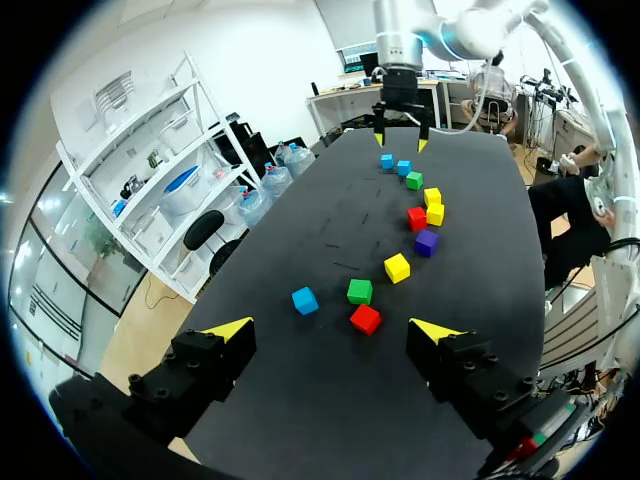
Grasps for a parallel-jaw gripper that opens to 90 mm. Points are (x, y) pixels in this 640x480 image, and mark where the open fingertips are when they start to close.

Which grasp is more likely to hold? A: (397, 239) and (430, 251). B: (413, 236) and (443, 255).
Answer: B

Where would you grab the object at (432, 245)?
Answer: [[413, 241], [440, 252]]

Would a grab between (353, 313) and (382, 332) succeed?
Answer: Yes

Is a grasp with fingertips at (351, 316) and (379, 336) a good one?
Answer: Yes

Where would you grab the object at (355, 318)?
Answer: [[351, 339], [381, 305]]

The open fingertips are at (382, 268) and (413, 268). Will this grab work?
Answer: Yes

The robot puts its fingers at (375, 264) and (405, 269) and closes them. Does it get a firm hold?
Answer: No

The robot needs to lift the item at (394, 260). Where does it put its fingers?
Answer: [[382, 279], [411, 265]]

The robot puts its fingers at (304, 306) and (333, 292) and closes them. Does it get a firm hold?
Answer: No

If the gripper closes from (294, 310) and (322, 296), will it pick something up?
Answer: Yes

